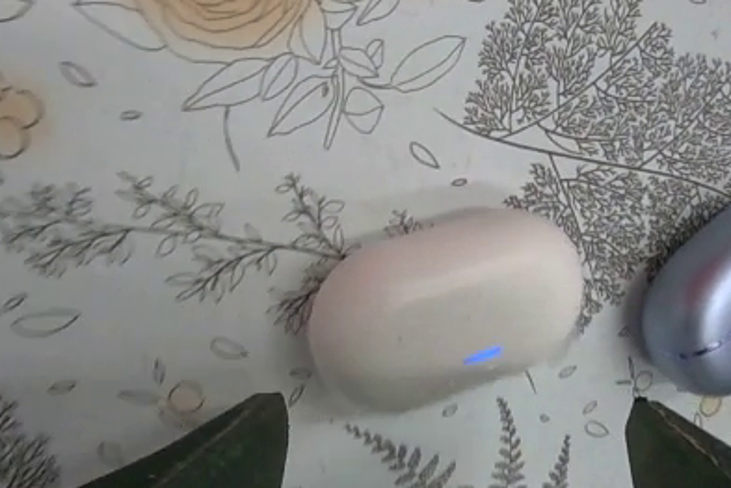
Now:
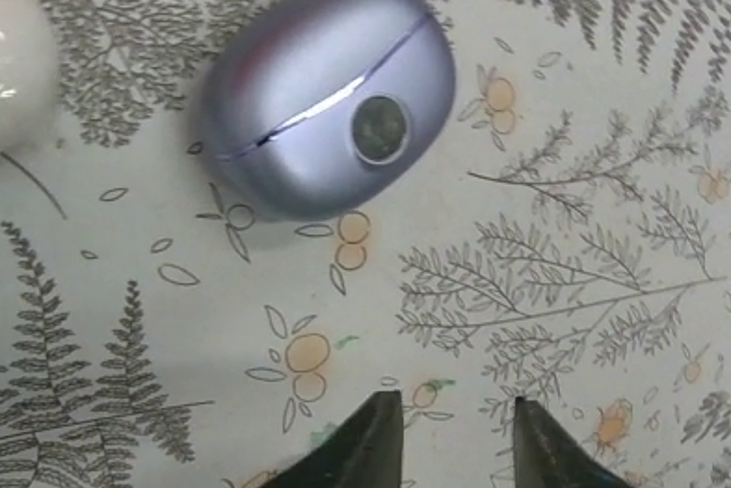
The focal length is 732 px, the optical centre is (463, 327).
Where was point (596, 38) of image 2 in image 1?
out of view
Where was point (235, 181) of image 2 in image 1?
[669, 369]
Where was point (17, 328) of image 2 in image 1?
[492, 475]
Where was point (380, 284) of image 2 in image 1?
[726, 425]
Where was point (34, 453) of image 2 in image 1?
out of view
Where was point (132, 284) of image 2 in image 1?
[567, 437]
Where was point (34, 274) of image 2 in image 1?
[509, 435]
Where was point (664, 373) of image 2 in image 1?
out of view
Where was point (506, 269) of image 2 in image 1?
out of view
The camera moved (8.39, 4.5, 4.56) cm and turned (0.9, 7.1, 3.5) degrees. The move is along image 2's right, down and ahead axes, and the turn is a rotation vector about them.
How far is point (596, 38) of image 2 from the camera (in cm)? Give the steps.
Same point in image 1: out of view, so can't triangulate
Estimated depth ~ 23.4 cm
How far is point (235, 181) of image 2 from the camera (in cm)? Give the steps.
Same point in image 1: (669, 369)
Lens distortion: small
Without the rotation = (669, 369) rotated by (-0.9, -7.1, -3.5) degrees = (577, 370)
Parallax in x = 577 - 235 = 342 px
Pixels from centre = 577 - 463 = 114 px
Depth = (focal length * move right - pixels from centre * move ahead) / parallax = (732 * 8.39 - 114 * 4.56) / 342 = (6141.48 - 519.84) / 342 = 5621.64 / 342 = 16.4 cm
